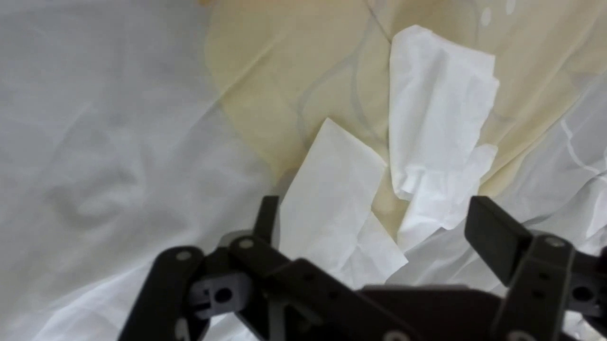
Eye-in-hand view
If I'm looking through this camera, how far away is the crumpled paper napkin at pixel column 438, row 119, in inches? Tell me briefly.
The camera is 9 in from the crumpled paper napkin at pixel column 438, row 119.

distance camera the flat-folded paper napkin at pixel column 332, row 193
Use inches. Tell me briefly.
I'd say 9 in.

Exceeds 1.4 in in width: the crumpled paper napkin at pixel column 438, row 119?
Yes.

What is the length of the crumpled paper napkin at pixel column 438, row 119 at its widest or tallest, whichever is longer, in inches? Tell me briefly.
I'd put the crumpled paper napkin at pixel column 438, row 119 at 5 in.

